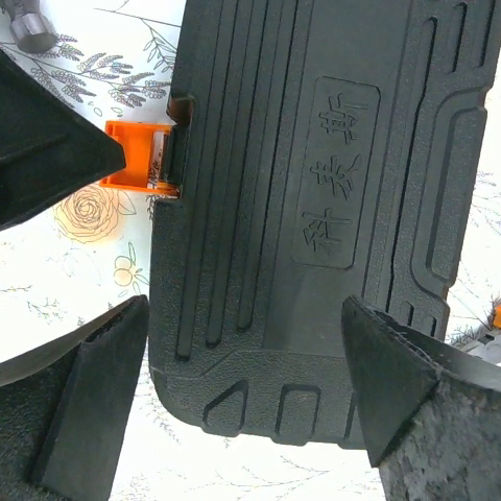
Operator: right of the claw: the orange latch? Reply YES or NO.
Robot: NO
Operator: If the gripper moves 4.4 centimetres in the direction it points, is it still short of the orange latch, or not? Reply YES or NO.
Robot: YES
